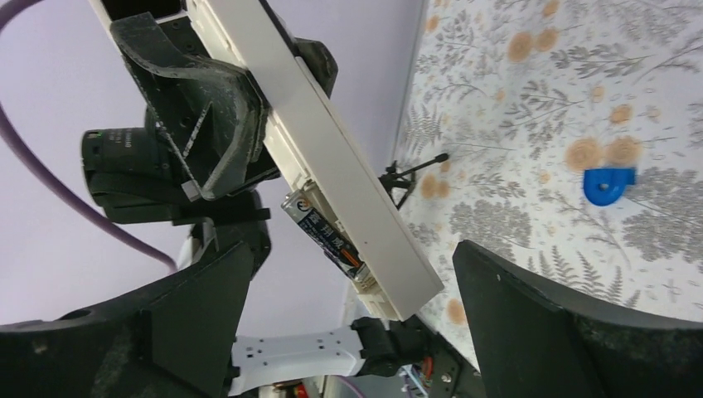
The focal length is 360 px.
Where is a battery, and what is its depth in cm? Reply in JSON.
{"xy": [340, 250], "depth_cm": 13.5}
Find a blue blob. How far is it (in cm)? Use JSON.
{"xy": [606, 182], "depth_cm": 36.9}
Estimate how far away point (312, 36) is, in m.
0.702
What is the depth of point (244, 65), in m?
0.124
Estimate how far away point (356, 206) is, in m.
0.125
